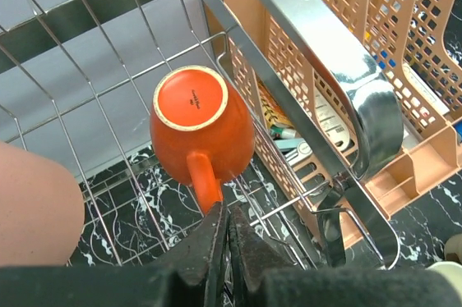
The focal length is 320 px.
required jaw opening for the orange cup (m) = 0.066
the orange cup at x=201, y=129 / the peach organizer at x=395, y=11 distance (m) = 0.428
foreground pick, the orange cup vs the peach organizer = orange cup
